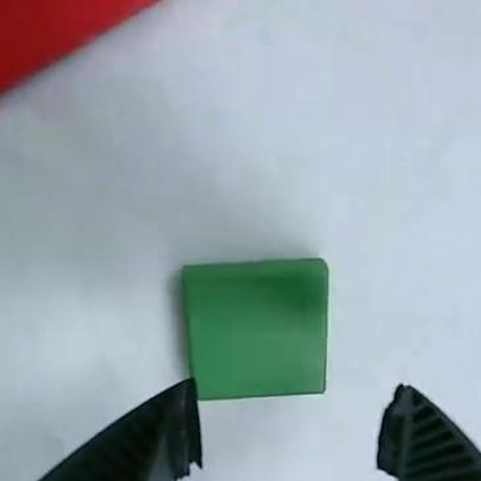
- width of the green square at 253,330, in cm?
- 4cm.
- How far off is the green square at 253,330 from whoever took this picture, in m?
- 0.15m.
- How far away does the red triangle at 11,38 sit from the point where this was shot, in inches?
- 5in.
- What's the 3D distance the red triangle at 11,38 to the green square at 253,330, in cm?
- 8cm.
